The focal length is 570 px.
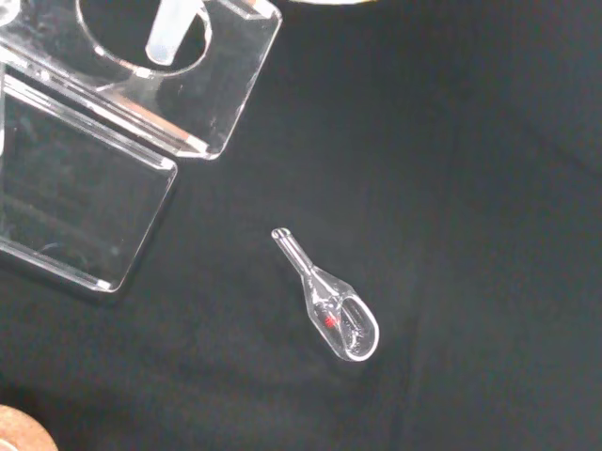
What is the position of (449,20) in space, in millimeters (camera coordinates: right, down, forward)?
(142, -202, 566)

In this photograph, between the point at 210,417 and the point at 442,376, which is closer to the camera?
the point at 210,417

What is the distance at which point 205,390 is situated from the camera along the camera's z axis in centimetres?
35.1

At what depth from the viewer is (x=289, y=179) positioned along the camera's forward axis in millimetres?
425

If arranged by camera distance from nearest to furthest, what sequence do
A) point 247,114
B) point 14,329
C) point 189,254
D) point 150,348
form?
point 14,329, point 150,348, point 189,254, point 247,114

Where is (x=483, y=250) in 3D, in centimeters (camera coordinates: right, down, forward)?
(15.5, 2.1, 49.6)

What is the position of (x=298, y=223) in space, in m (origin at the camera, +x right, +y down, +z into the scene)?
(-0.004, -0.002, 0.418)

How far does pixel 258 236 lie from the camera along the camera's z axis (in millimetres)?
399

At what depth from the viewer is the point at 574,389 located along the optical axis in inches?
19.55

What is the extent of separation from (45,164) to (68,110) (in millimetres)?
40

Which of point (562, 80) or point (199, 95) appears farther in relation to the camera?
point (562, 80)

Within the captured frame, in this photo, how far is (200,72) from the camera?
0.203m

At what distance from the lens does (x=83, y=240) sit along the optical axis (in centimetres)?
34.4

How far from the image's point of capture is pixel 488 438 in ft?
1.440

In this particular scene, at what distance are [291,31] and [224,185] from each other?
15.5 cm

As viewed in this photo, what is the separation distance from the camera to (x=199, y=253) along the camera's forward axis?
37.6 cm

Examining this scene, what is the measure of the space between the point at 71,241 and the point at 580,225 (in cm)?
46.6

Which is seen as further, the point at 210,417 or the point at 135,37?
the point at 135,37

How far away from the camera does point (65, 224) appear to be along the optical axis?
13.48 inches

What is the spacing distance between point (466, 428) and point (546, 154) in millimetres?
290

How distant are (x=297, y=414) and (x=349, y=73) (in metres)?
0.278

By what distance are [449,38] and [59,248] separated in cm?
40.7

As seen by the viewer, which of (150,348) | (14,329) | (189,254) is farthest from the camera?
(189,254)
